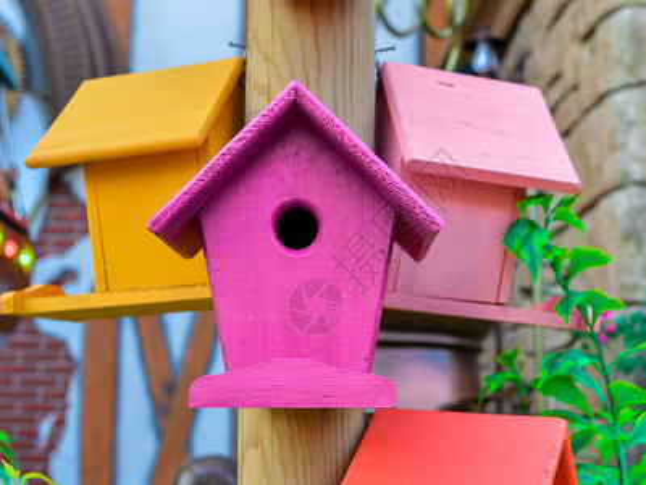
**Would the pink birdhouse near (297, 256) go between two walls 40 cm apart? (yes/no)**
yes

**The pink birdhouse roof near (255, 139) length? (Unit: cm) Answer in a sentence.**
Based on the photo, the length of the pink birdhouse roof near (255, 139) is estimated at 19 cm.

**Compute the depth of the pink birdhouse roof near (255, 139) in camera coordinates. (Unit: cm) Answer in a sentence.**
The depth of the pink birdhouse roof near (255, 139) is 78 cm.

